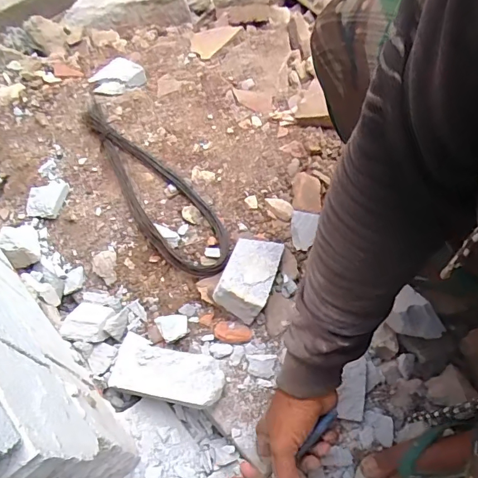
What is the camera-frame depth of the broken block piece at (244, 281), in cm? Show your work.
Edges: (281, 243), (244, 323)
Actual size across the line of sight ≈ 14.1 cm
Size in the image = √((281 − 244)² + (323 − 243)²) = 88 px
Focal length ≈ 440 px
Distance = focal length × actual size ÷ size in the image = 440 × 14.1 ÷ 88 = 70.5 cm
